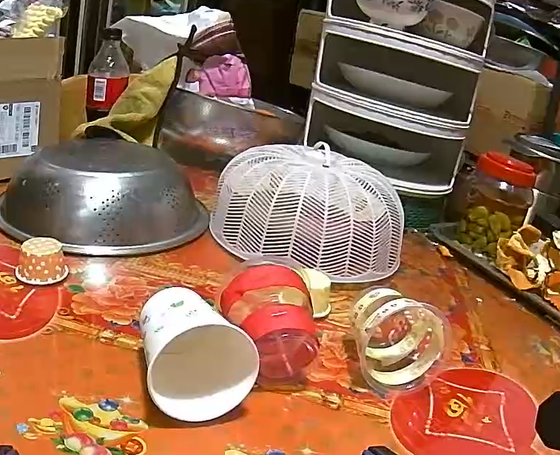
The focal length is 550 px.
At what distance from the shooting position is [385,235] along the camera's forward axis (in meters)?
0.563

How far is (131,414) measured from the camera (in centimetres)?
32.1

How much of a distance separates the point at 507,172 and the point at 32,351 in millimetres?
573

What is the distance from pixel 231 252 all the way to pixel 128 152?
16.5cm

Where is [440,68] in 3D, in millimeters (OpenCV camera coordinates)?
(215, -214, 688)

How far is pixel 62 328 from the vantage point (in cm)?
39.0

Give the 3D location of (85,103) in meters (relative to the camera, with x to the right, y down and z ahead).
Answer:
(-0.265, -0.182, 0.729)

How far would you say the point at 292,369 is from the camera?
0.370 metres

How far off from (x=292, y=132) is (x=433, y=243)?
0.884 ft

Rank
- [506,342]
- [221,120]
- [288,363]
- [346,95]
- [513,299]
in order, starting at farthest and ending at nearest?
[221,120]
[346,95]
[513,299]
[506,342]
[288,363]

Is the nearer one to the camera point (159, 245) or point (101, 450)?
point (101, 450)

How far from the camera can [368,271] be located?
0.551 meters

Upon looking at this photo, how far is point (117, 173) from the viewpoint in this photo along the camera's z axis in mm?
545

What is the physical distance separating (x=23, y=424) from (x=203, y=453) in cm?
11.2

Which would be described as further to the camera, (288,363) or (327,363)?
(327,363)

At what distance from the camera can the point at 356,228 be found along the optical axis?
53.6 centimetres

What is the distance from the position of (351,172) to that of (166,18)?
38.2 cm

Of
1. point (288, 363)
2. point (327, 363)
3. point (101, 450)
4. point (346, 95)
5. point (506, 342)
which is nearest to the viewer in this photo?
point (101, 450)

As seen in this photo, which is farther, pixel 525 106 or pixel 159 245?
pixel 525 106

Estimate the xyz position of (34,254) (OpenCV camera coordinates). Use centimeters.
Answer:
(-20.3, 1.9, 42.8)

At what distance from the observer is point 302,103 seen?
147.5 centimetres

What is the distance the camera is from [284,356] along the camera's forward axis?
36.2 cm

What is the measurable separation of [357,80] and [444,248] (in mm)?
248
